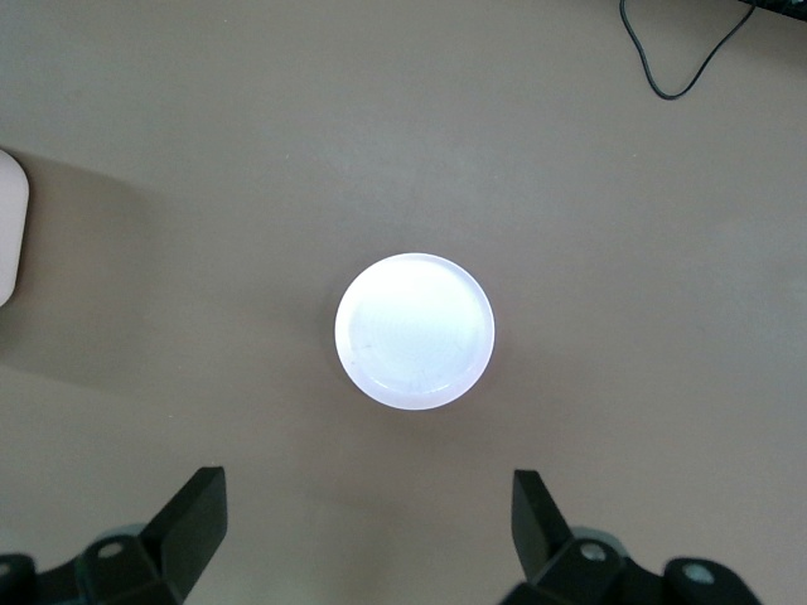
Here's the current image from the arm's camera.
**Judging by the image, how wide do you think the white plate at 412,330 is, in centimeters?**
About 18.4 centimeters.

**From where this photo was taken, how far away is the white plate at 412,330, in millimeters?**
About 576 millimeters.

